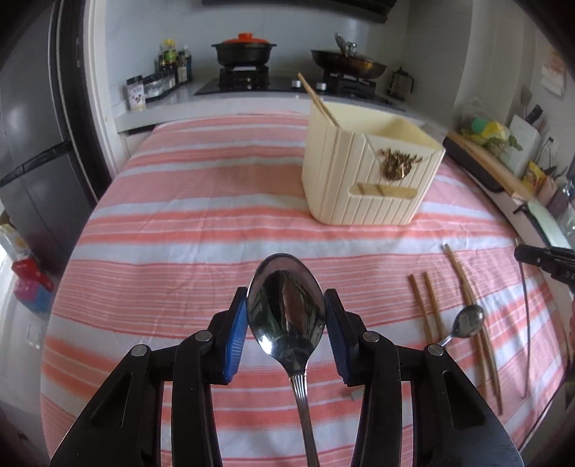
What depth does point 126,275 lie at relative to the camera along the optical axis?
19.9cm

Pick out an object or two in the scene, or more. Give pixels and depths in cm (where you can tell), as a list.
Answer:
- cream ribbed utensil holder (359,179): 22.6 cm
- small spoon (467,321): 17.0 cm
- stove counter (251,94): 54.8 cm
- large steel spoon (287,309): 9.5 cm
- refrigerator (32,150)
- pink-and-white striped tablecloth (198,222): 25.8 cm

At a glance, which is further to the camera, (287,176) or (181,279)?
(287,176)

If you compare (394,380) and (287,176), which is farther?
(287,176)

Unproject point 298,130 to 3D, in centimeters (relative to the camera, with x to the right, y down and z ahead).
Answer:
(3.1, -25.6, 48.6)

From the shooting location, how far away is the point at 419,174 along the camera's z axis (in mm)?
223

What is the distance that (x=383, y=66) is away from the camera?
624 mm

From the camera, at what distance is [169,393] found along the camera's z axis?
5.10 inches

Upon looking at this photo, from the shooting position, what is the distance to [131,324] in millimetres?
165

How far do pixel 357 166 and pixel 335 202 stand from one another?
52mm

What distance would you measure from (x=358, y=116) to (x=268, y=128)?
26.0 cm

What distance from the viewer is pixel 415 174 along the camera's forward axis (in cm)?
22.3

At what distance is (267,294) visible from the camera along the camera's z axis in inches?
4.15

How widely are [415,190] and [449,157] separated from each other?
495mm

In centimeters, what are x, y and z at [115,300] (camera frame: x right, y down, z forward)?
(-18.0, 6.7, 17.7)

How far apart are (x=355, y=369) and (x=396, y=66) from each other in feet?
4.678

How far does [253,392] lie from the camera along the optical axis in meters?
0.144

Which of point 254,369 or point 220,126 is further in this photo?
point 220,126
